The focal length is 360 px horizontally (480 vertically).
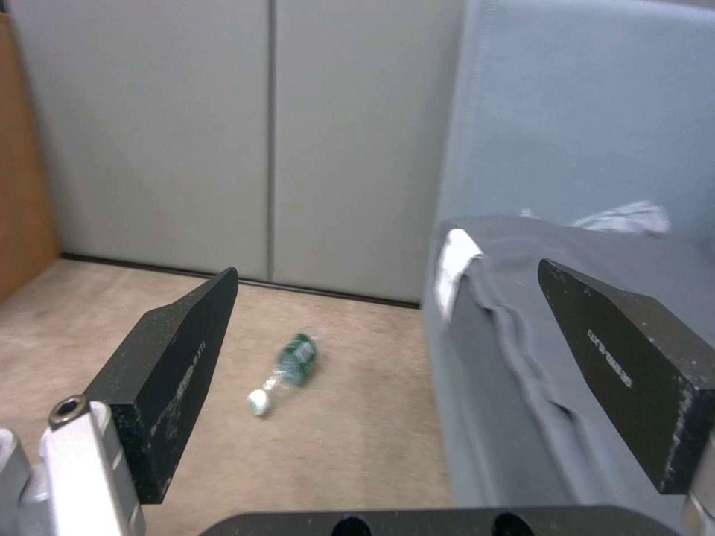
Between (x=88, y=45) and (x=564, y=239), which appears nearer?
(x=564, y=239)

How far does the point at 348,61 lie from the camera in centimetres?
73.0

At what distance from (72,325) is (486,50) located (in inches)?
36.47

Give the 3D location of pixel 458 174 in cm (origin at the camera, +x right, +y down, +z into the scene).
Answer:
(17.6, -12.3, 64.2)

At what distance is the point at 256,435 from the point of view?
0.631 metres

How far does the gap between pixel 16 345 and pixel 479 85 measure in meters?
0.959

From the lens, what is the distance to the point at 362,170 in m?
0.840

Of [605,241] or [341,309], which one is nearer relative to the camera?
[605,241]

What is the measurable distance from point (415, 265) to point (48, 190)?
0.945 metres

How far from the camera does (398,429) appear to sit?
0.686m

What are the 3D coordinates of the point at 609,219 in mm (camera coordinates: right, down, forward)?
(444, -62, 635)

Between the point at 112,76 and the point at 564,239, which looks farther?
the point at 112,76

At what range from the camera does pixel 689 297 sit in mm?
448

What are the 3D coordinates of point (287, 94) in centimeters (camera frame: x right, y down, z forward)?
(-15.2, -27.5, 76.9)

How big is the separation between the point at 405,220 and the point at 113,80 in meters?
0.694

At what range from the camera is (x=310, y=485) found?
22.71 inches

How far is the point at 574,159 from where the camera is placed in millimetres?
615

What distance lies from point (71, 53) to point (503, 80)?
86.9 centimetres

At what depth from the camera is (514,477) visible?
0.938ft

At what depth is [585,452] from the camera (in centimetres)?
23.9

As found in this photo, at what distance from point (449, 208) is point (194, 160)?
0.595 m
